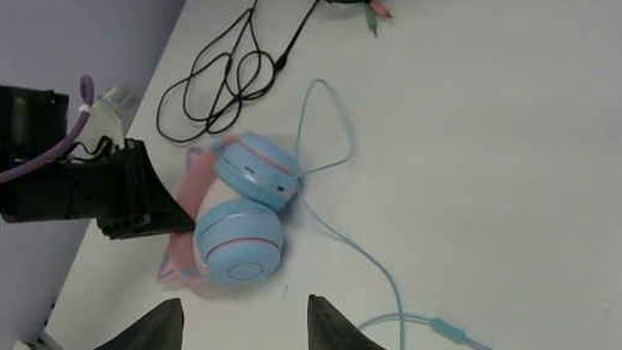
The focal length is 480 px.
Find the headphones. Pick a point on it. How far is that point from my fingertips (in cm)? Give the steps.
Where the fingertips would meet: pixel (244, 308), depth ≈ 14.9 cm
Headphones: pixel (241, 181), depth ≈ 43.4 cm
Forward = object depth − fingertip depth = 43.4 − 14.9 = 28.5 cm
Right of the fingertips ≈ -1.3 cm
Down from the fingertips ≈ -7.8 cm
Straight-line distance = √(forward² + right² + down²) = √(28.5² + (-1.3)² + (-7.8)²) = 29.6 cm
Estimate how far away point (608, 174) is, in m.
0.303
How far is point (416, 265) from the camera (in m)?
0.370
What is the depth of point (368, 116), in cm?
45.1
